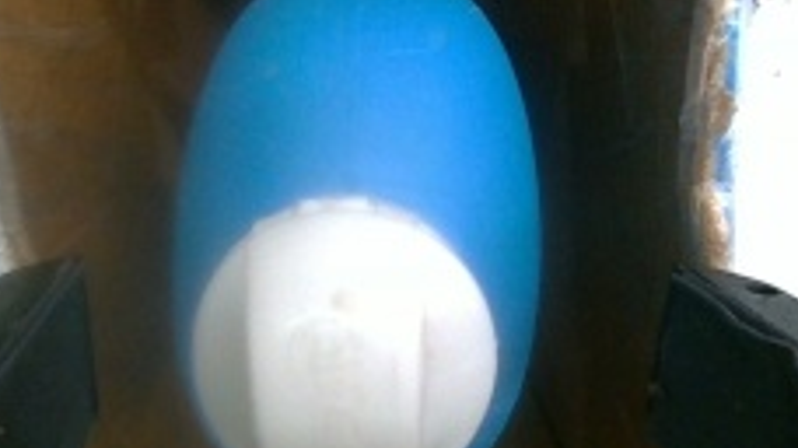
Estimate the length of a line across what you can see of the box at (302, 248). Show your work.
True size: about 10.0 cm
Opposite edges: (1, 248), (722, 248)
Size in pixels = 722 - 1 = 721 px
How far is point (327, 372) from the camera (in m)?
0.07
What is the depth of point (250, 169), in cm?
9.4
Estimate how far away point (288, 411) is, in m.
0.07
